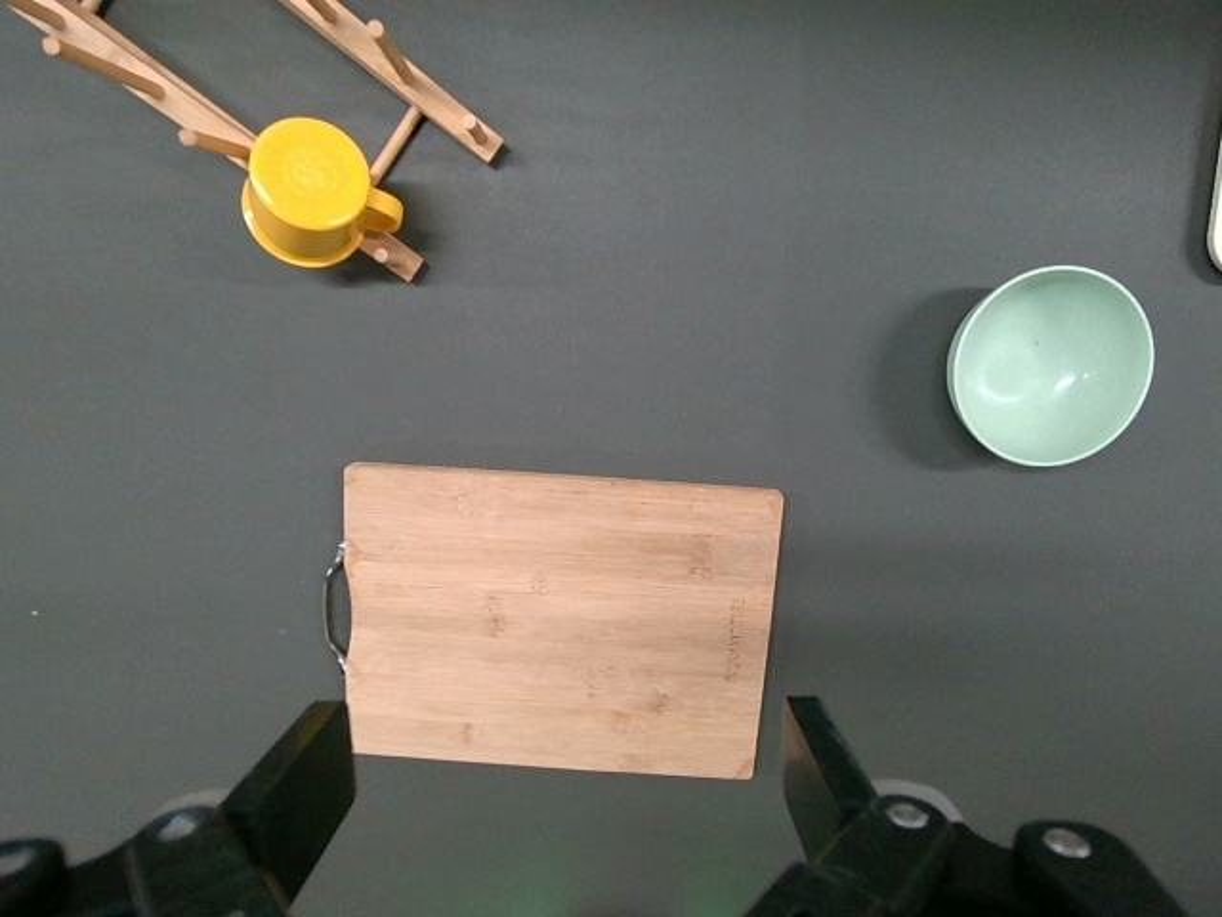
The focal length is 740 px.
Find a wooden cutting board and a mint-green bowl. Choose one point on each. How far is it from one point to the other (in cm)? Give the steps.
Wooden cutting board: pixel (548, 619), depth ≈ 57.9 cm
Mint-green bowl: pixel (1051, 363), depth ≈ 53.8 cm
Gap in the image plane ≈ 41.9 cm
Depth gap = 57.9 - 53.8 = 4.1 cm
Straight-line distance = sqrt(gap in the image plane^2 + depth gap^2) = sqrt(41.9^2 + 4.1^2) = 42.1 cm
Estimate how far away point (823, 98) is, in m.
0.519
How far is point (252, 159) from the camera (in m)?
0.417
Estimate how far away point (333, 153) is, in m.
0.437
